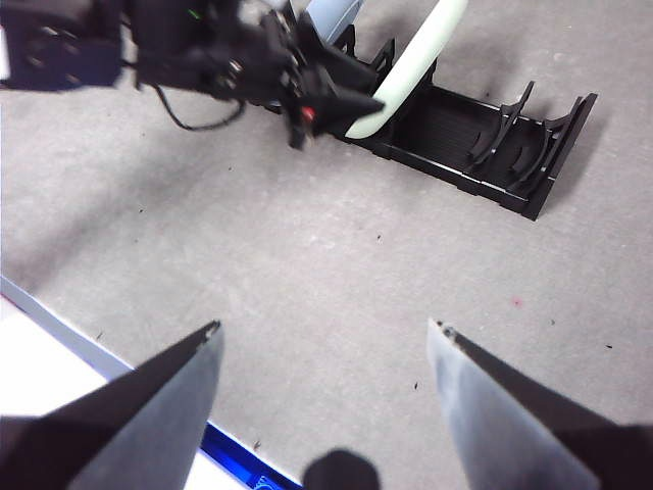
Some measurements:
- Find the distance between the spot at (473, 187) and the camera. Write numbers in words.
- fifty-two centimetres
- Find the distance between the spot at (90, 386) and the camera. Write numbers in words.
- forty-nine centimetres
- Find the distance between the rack seen at (480, 143) and the camera. Write numbers in words.
- fifty-four centimetres
- Find the distance between the spot at (69, 456) and the camera. Write numbers in words.
- six centimetres
- Find the distance between the spot at (480, 258) and the camera. Write numbers in words.
- forty-nine centimetres
- Find the distance between the spot at (259, 231) and the camera. Write numbers in words.
- fifty-four centimetres
